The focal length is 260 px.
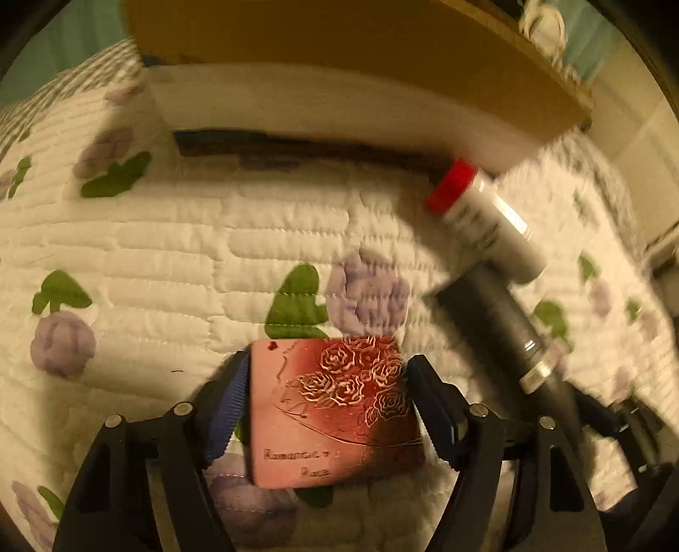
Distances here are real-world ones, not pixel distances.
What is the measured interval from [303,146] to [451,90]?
0.081 m

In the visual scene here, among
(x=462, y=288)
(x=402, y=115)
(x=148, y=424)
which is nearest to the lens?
(x=148, y=424)

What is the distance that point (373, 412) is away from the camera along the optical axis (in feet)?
0.315

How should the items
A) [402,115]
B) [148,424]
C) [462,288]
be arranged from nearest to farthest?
1. [148,424]
2. [402,115]
3. [462,288]

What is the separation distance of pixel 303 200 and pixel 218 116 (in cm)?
6.0

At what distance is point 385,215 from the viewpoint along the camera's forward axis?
12.7 cm

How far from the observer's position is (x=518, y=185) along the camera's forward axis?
155 mm

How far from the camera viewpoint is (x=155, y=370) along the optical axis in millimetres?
87

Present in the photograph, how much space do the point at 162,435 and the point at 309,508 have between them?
0.245 feet

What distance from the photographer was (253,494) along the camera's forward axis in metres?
0.085

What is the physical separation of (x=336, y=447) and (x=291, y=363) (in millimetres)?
38

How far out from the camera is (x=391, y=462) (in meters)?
0.087

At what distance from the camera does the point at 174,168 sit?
111mm

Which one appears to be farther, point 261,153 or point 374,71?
point 261,153

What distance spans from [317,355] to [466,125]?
128 mm

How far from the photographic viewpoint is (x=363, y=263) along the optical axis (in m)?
0.118

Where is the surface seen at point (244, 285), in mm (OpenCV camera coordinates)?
(-36, -2, 106)

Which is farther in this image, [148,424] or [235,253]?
[235,253]

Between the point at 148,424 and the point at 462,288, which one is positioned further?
the point at 462,288

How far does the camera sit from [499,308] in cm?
10.8

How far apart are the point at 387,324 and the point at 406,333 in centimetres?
1.0

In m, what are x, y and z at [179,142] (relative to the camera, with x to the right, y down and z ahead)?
(-0.081, -0.081, 0.108)

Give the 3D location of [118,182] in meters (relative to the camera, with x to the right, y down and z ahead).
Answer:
(-0.118, -0.060, 0.101)
